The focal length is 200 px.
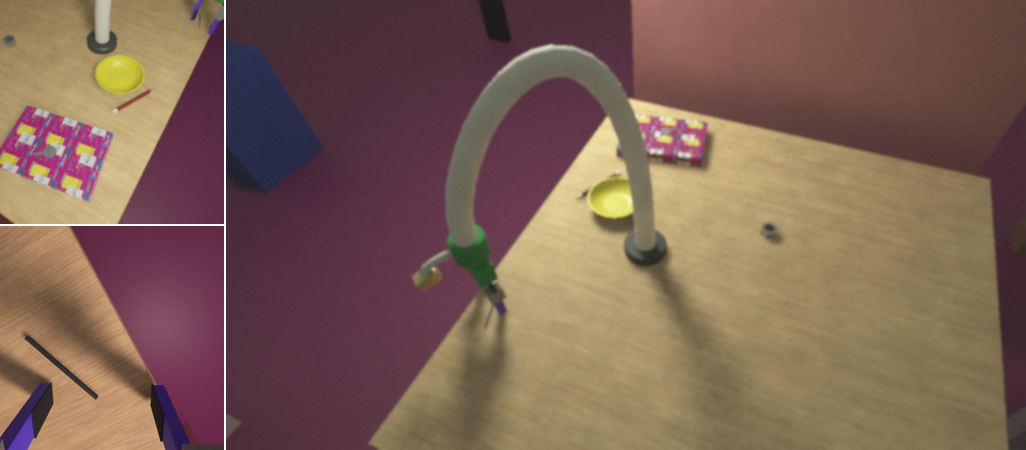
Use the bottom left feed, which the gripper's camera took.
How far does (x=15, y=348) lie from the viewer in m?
0.137

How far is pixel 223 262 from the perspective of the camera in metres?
0.913

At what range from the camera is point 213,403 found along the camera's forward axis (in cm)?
112.7

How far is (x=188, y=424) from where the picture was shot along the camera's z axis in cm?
116.6

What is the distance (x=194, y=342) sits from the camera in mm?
1024

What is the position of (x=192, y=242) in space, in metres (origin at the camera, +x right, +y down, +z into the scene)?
(0.358, -0.428, 0.886)

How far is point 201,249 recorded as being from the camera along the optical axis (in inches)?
35.29

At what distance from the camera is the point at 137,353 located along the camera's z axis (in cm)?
14.0

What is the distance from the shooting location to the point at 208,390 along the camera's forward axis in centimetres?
110.3

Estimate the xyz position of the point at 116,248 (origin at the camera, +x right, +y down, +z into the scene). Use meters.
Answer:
(0.018, -0.406, 0.890)

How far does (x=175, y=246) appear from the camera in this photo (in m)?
0.891

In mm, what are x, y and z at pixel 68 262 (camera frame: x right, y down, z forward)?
(-27, -46, 121)
